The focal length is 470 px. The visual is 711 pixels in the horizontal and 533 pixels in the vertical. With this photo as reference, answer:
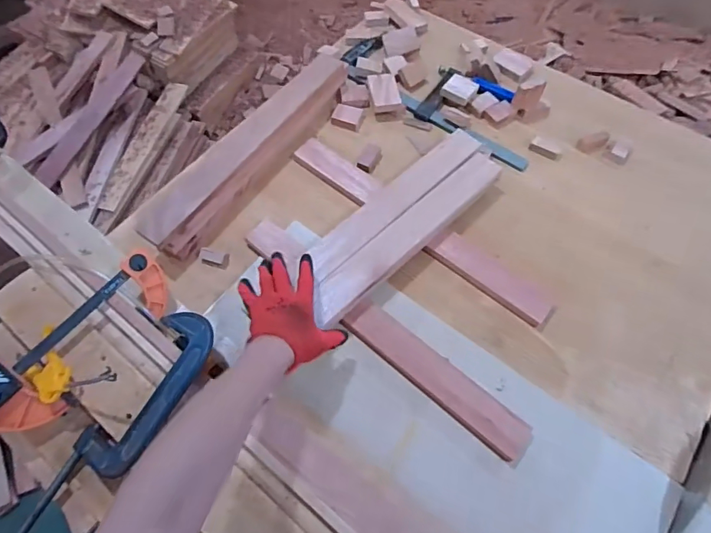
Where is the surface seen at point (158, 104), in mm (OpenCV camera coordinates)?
(-682, -560, 1544)

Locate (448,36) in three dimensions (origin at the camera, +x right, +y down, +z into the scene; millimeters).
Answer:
(213, -539, 1095)

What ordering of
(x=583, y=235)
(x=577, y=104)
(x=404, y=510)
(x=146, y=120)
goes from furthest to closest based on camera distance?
(x=146, y=120), (x=577, y=104), (x=583, y=235), (x=404, y=510)

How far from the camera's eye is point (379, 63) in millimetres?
1046

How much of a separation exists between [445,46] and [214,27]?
97.3 centimetres

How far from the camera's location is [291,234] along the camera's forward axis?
2.758ft

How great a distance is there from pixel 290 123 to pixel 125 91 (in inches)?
34.89

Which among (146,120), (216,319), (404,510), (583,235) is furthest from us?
(146,120)

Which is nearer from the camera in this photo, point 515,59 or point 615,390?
point 615,390

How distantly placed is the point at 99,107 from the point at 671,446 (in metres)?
1.65

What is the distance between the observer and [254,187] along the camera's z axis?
2.876 feet

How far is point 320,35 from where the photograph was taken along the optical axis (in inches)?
83.35

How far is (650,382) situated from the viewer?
782 mm

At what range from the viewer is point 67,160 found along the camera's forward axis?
1.33 metres

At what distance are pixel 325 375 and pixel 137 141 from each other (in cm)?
113.3

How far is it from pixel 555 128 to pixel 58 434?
3.687 ft

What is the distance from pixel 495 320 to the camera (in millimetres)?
798

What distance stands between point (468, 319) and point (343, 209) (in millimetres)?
294

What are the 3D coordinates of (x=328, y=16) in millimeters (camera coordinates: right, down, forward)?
(-140, -1229, 2249)

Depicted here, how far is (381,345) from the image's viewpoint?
2.470 feet

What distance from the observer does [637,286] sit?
84.0 cm

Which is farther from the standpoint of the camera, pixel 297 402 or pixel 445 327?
pixel 445 327

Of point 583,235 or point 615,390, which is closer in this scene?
point 615,390
